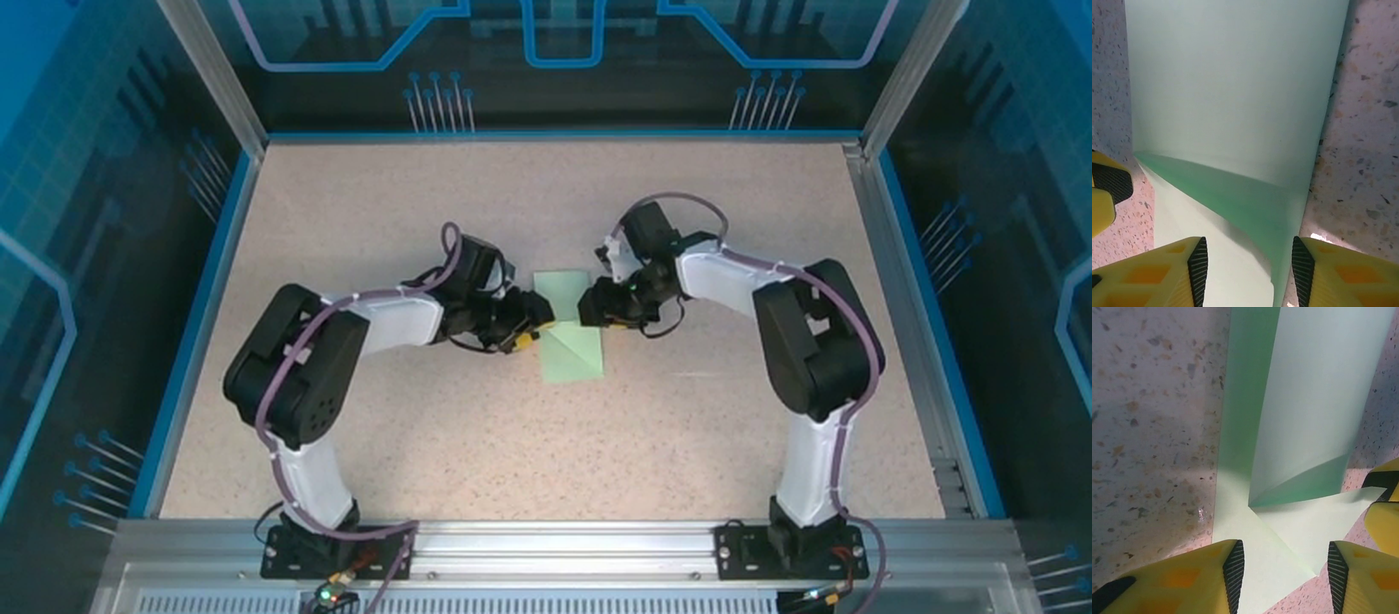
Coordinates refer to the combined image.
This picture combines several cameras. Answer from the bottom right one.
1. Compute the distance between the fingertips and the paper at [1314, 403]. Round it.
~3 inches
